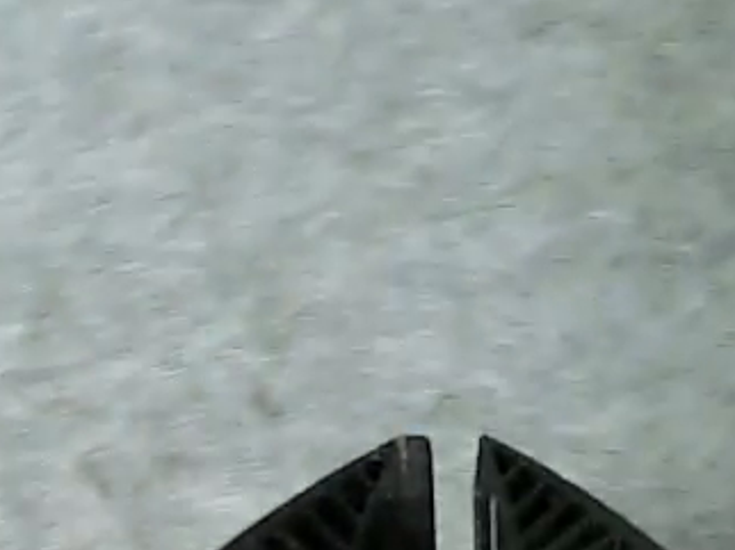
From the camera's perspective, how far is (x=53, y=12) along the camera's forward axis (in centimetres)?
22.0

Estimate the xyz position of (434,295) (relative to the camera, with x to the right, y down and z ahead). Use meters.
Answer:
(0.014, 0.004, 0.210)

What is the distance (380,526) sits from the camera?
0.115 meters

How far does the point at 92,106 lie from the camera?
0.219 meters

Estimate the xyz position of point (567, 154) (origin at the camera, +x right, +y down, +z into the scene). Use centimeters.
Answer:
(4.0, -2.4, 20.7)

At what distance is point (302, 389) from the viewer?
0.705ft

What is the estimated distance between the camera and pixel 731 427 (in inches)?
7.98

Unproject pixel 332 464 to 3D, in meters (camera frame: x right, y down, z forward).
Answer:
(-0.007, 0.039, 0.213)

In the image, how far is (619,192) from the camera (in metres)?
0.205

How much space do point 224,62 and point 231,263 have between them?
41 millimetres

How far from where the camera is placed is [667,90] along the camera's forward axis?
20.5 centimetres

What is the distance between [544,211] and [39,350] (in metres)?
0.111

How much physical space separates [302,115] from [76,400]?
0.256ft

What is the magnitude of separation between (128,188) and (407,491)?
0.120 m

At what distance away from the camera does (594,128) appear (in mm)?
206

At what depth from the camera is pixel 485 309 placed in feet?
0.684

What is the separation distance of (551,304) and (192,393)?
0.077 m
